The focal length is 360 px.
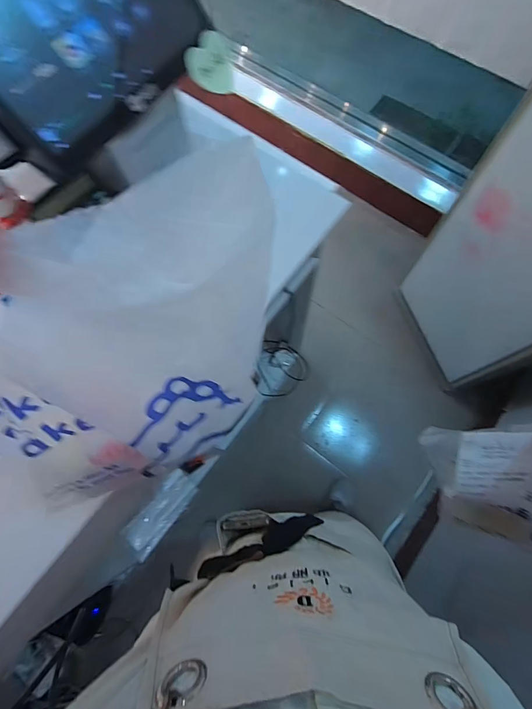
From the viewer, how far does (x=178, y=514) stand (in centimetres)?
116.8

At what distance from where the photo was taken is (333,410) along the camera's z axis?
4.994 ft

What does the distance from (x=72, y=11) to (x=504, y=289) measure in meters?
1.080

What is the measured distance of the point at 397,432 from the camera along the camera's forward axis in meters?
1.393

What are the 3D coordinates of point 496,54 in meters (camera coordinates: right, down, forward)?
(0.687, -0.894, 1.080)

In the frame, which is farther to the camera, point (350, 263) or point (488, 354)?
point (350, 263)

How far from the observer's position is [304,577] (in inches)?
12.89

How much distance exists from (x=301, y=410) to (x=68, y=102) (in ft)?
4.316

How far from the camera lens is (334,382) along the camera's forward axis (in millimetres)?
1524

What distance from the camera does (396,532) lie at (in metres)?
1.277

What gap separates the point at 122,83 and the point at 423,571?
123.1 centimetres

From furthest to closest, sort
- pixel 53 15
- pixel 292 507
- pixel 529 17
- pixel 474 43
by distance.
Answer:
pixel 292 507 > pixel 474 43 > pixel 529 17 > pixel 53 15

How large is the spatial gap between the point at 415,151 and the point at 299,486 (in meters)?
1.539

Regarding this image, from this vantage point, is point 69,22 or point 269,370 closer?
point 69,22

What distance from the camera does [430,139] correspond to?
1608 millimetres

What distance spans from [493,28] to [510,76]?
13.6 cm

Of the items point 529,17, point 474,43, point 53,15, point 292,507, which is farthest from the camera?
point 292,507

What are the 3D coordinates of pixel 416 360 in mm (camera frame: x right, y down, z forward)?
(578, 23, 1393)

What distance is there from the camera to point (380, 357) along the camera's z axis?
1445 millimetres

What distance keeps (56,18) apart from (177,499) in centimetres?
114.3

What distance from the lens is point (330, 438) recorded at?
1376 millimetres

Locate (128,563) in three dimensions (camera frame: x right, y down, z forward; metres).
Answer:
(-0.423, 0.641, 1.114)

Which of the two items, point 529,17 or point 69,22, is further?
point 529,17
